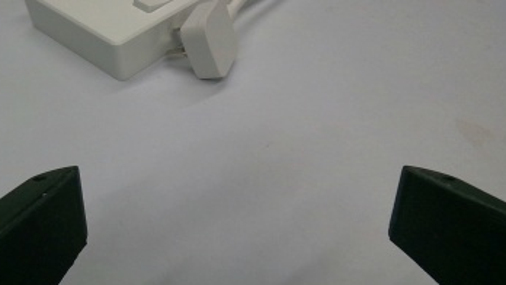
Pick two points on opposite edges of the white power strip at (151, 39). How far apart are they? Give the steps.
Actual size: about 11.2 cm
Edge pixels: (55, 39), (234, 39)
Apparent size = 234 - 55 = 179 px
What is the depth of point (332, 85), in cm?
19.6
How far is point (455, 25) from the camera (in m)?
0.254
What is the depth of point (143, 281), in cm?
12.1
